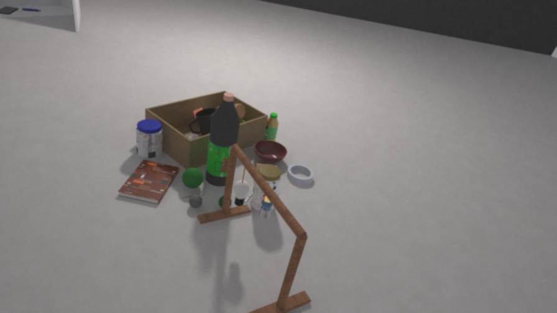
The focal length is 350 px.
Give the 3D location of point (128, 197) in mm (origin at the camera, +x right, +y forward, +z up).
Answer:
(-442, 1047, -122)

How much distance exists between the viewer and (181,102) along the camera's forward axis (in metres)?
1.374

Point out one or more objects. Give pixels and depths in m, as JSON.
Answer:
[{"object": "bottle", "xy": [222, 140], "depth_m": 1.078}, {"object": "bulb", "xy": [240, 192], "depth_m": 0.916}, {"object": "jar", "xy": [149, 138], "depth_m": 1.181}, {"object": "book", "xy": [149, 182], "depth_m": 1.100}]

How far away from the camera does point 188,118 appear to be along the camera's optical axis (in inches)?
56.82

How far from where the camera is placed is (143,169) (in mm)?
1148

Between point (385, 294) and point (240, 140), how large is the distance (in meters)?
0.735

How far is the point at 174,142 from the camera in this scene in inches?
47.62

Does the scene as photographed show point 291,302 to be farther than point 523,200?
No

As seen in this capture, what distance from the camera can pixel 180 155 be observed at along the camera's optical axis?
121.2 cm

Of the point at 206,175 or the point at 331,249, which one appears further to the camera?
the point at 206,175

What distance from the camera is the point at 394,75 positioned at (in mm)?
2675

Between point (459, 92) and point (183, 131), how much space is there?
2.147 meters

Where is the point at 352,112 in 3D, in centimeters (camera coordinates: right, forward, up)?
(40.1, 191.5, 23.7)

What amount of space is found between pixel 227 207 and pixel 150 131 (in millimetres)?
384

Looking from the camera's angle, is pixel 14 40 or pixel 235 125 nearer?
pixel 235 125

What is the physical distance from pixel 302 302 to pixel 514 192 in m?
1.184

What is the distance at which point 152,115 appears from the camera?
1252 mm

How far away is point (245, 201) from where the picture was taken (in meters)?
1.132
